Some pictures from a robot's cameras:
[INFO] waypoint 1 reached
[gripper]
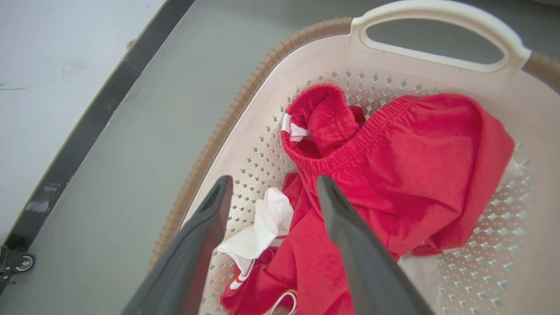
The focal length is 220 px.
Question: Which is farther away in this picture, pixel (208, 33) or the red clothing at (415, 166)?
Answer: Pixel (208, 33).

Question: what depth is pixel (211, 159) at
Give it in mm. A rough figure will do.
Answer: 192 millimetres.

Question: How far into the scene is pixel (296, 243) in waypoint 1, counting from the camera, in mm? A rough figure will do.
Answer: 222 millimetres.

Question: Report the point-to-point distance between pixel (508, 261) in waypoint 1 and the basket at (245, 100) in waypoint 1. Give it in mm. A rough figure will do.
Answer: 228 millimetres.

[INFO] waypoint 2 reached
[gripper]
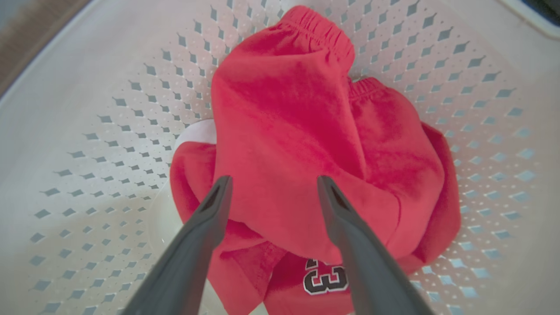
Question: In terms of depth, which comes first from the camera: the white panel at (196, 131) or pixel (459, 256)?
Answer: Pixel (459, 256).

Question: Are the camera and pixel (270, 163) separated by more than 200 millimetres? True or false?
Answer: False.

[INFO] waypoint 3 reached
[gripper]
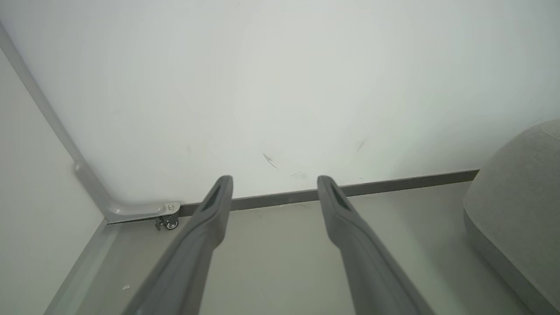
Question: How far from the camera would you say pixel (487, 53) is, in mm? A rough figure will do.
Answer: 490 millimetres.

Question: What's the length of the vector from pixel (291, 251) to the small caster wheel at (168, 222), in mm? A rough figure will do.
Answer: 367 millimetres.

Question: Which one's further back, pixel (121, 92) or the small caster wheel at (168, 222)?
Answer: The small caster wheel at (168, 222).

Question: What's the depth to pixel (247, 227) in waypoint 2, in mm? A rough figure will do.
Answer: 140 millimetres.

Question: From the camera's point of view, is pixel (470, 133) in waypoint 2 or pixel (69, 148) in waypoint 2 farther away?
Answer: Pixel (470, 133) in waypoint 2.

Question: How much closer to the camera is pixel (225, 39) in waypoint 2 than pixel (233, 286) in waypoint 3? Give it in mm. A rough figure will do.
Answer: 349 millimetres.

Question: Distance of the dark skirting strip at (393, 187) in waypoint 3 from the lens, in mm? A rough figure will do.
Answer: 705 millimetres.

